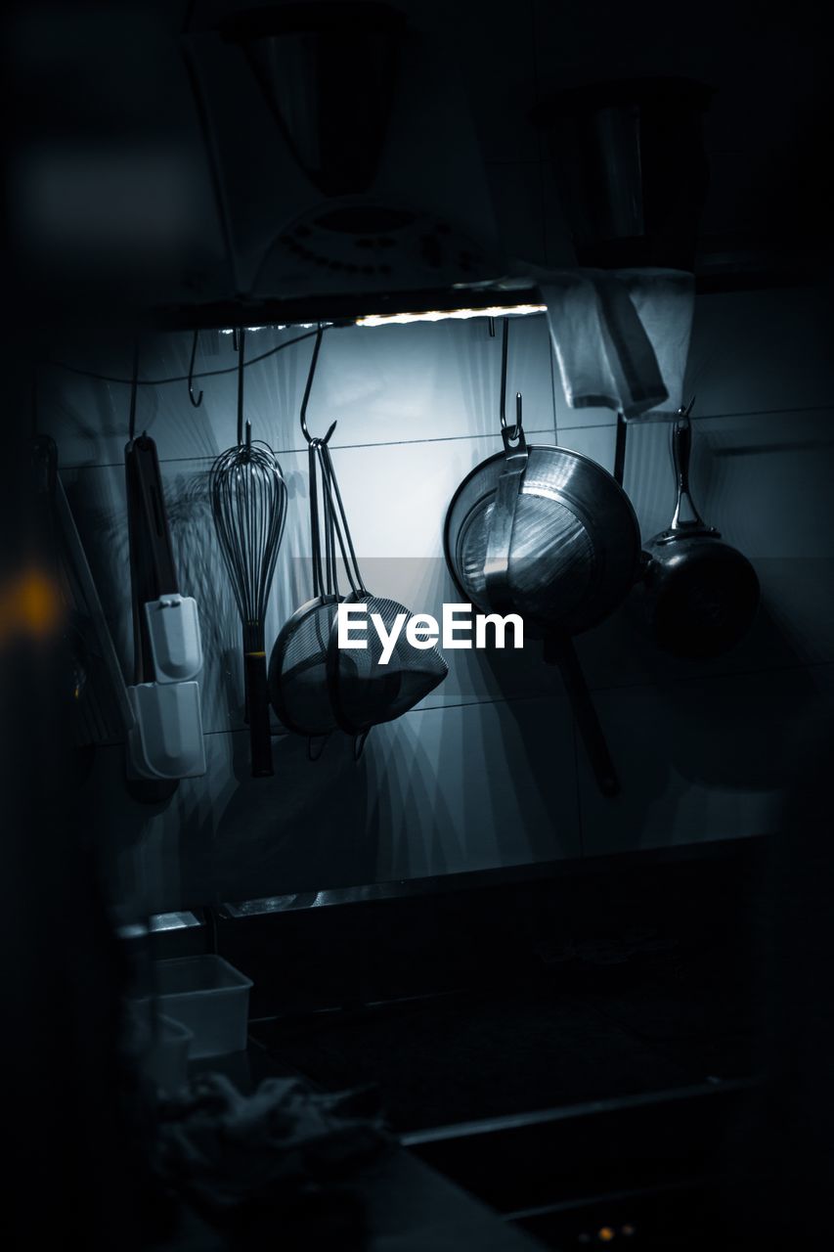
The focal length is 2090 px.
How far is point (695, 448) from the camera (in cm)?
256.7
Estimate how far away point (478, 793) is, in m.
2.51
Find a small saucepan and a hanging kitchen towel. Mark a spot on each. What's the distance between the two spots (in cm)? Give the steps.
Small saucepan: at (695, 573), depth ≈ 247.5 cm
Hanging kitchen towel: at (619, 335), depth ≈ 208.2 cm
Gap across the image ≈ 26.1 cm
Depth gap = 247.5 - 208.2 = 39.3 cm
Distance = √(gap across the image² + depth gap²) = √(26.1² + 39.3²) = 47.2 cm
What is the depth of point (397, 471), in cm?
248.0
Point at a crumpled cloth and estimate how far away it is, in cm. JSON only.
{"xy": [261, 1140], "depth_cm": 181.9}
